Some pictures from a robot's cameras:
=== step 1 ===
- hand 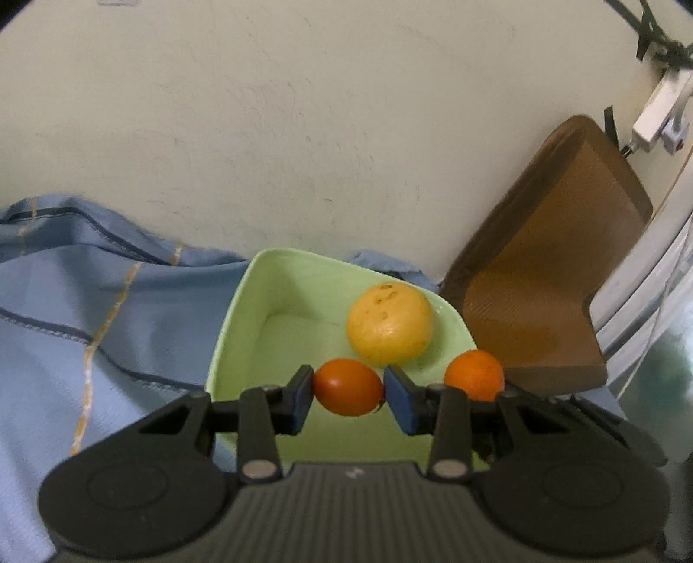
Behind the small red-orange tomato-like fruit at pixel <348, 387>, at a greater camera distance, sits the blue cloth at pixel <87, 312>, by twenty-four millimetres.
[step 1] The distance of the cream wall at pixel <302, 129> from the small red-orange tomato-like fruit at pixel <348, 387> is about one hundred seventy-four millimetres.
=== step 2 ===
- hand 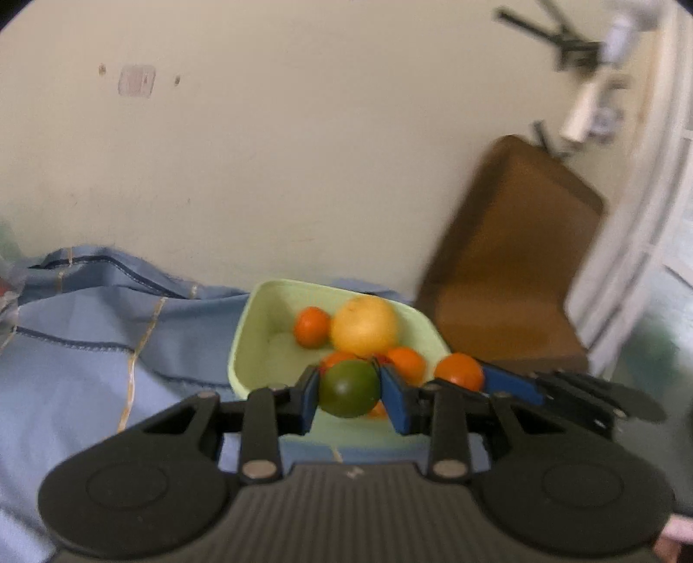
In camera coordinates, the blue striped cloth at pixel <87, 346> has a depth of one hundred ninety-seven millimetres.
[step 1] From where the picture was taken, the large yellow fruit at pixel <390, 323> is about two hundred seventeen millimetres away.
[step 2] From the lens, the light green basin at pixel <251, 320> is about two hundred forty-nine millimetres away.
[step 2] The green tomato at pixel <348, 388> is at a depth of one hundred forty-six millimetres.
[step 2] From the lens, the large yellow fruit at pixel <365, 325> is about two hundred seventy-eight millimetres away.
